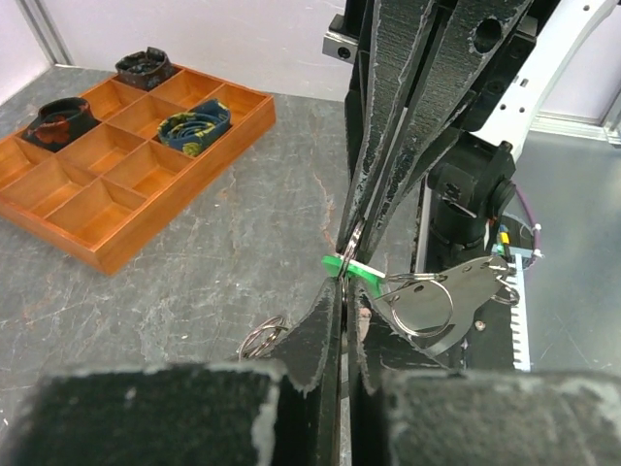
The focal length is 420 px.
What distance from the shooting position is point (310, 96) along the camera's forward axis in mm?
777

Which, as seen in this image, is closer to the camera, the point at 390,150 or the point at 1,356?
the point at 390,150

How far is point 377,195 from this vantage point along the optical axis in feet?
0.44

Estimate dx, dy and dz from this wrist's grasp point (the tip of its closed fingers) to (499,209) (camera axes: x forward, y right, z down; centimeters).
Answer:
(26.3, 18.0, -4.3)

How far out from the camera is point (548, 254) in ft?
1.63

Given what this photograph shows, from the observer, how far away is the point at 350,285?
133mm

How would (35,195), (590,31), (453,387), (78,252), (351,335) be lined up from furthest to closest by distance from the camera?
(35,195) → (78,252) → (590,31) → (351,335) → (453,387)

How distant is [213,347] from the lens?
0.44 m

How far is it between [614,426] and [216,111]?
62.0cm

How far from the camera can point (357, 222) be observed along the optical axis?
140 millimetres

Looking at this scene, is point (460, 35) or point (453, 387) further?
point (460, 35)

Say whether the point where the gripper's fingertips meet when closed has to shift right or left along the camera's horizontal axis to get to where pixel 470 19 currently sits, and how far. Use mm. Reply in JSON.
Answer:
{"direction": "right", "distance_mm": 33}

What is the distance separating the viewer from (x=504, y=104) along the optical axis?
393mm

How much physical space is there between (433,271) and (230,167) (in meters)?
0.33

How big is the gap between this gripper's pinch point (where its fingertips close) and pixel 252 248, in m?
0.39

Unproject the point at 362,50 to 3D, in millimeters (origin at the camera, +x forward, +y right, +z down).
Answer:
(157, 20, -69)

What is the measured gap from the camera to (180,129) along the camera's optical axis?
60.8cm

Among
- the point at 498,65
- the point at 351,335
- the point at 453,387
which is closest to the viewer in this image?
the point at 453,387

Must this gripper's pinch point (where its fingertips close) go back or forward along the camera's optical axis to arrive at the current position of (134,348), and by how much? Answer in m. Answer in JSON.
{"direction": "forward", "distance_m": 0.300}

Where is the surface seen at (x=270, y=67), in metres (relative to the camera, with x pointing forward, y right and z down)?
(0.756, -0.070, -0.294)

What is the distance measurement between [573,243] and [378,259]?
25.6cm

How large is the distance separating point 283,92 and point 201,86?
155 mm

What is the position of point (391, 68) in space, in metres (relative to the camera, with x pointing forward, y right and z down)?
(0.125, 0.025, -0.050)

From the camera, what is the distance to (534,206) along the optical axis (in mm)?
551

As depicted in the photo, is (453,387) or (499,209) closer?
(453,387)

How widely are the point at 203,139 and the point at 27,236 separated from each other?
246mm

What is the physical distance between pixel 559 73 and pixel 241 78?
0.56m
